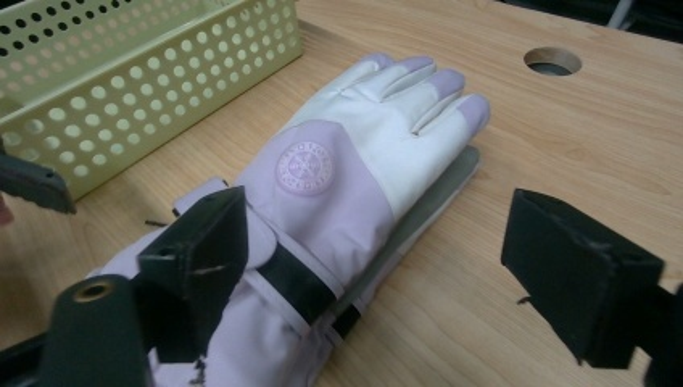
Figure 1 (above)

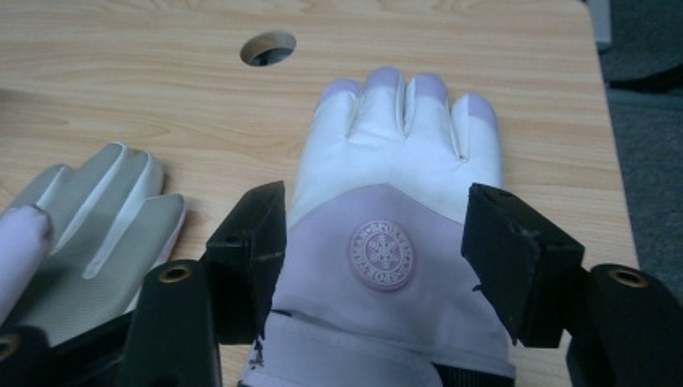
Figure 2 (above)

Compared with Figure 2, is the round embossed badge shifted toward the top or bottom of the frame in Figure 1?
Top.

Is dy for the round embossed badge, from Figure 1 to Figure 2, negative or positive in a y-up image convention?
Negative.

